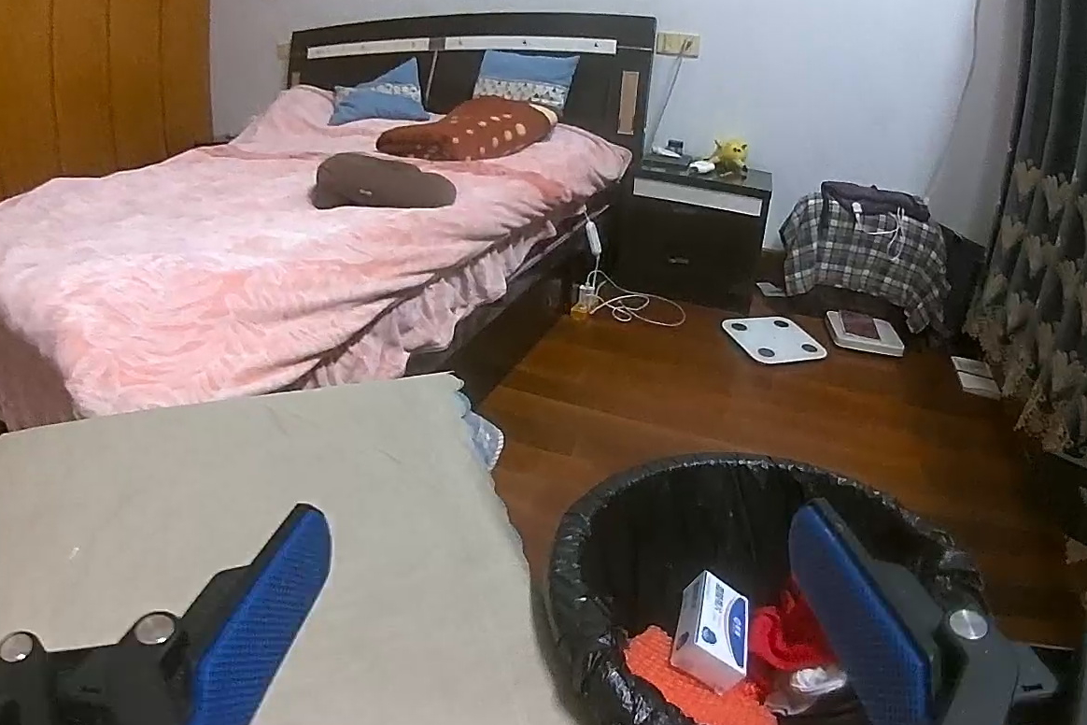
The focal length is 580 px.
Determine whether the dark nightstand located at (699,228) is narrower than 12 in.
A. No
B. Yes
A. No
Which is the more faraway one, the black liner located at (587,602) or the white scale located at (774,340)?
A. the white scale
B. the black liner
A. the white scale
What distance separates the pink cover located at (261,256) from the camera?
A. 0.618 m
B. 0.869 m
B. 0.869 m
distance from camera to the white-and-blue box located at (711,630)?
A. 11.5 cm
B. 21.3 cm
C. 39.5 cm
C. 39.5 cm
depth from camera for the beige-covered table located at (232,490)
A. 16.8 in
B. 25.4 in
A. 16.8 in
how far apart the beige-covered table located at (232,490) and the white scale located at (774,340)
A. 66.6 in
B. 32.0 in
A. 66.6 in
